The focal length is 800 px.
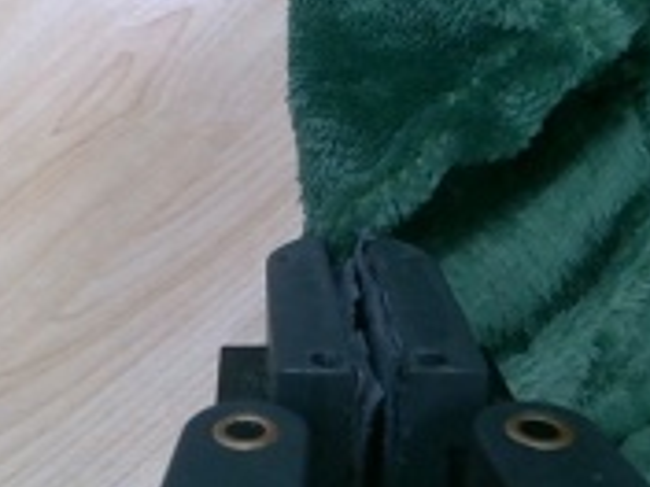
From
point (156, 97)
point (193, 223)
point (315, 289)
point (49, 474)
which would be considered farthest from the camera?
point (156, 97)

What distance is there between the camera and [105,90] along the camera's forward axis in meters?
0.250

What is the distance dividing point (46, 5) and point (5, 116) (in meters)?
0.046

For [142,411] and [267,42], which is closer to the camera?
[142,411]

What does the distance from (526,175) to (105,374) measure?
0.134m

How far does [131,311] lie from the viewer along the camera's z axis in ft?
0.706

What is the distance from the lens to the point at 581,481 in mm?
62

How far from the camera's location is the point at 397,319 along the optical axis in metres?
0.082

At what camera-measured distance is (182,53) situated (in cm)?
25.5

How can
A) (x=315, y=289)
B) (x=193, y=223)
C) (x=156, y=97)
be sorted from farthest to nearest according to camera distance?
(x=156, y=97) → (x=193, y=223) → (x=315, y=289)

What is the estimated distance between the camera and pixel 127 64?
10.01 inches

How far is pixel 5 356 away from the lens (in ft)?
0.693

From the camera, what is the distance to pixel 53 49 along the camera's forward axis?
25.9 centimetres

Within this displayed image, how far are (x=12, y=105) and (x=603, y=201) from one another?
0.641 feet

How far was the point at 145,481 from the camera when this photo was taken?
7.64 inches

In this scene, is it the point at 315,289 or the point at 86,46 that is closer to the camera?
the point at 315,289

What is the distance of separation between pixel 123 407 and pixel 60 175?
7.6 centimetres

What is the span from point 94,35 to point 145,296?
98 millimetres

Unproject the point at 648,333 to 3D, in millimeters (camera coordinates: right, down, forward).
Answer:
(42, 12, 108)

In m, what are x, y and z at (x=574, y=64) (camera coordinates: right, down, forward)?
(0.031, -0.022, 0.103)

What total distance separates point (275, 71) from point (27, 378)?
0.383ft

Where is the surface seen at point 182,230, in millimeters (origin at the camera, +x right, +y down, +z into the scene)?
(-41, -4, 226)
